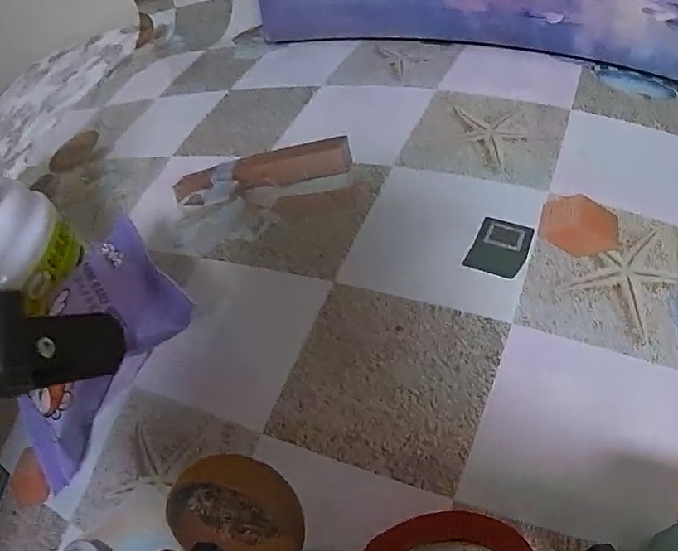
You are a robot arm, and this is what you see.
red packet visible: No
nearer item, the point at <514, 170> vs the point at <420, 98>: The point at <514, 170>
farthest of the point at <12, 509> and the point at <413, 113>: The point at <413, 113>
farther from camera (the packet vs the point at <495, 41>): The point at <495, 41>
